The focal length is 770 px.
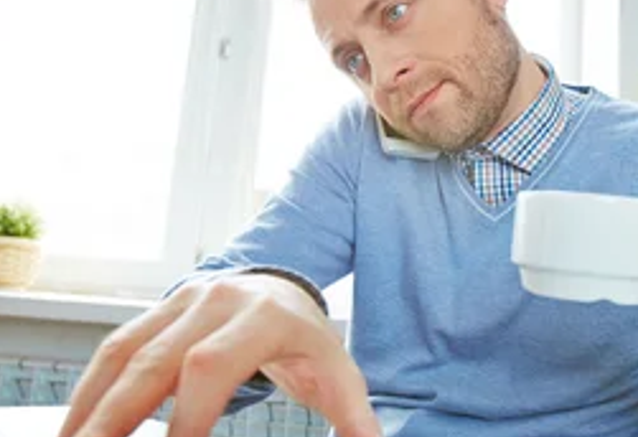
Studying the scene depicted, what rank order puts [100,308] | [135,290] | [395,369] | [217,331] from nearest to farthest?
[217,331] < [395,369] < [100,308] < [135,290]

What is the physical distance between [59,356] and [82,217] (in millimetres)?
446

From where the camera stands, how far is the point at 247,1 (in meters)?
2.09

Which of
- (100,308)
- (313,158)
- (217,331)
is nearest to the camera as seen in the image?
(217,331)

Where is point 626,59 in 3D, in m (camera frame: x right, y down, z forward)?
(0.65, -0.34, 1.56)

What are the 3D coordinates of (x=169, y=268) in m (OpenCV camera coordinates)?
(-0.37, 0.12, 1.98)

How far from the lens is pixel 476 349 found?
0.83 meters

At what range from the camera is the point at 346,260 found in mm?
996

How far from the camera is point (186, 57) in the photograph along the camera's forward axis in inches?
81.8

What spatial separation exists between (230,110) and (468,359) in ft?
4.39

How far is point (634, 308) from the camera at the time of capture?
0.78 meters

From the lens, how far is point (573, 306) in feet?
2.63

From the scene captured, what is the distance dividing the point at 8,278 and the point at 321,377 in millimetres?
1513

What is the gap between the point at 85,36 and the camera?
2143mm

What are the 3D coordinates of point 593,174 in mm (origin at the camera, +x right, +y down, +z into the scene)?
(325, -52, 873)

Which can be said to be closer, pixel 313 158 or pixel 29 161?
pixel 313 158

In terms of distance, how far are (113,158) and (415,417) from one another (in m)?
1.47

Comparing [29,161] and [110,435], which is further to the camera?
[29,161]

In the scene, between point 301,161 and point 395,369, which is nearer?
point 395,369

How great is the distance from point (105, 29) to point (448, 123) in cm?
147

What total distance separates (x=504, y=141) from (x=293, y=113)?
120 cm

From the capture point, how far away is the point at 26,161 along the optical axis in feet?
6.97

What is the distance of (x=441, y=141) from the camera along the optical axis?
0.94 m
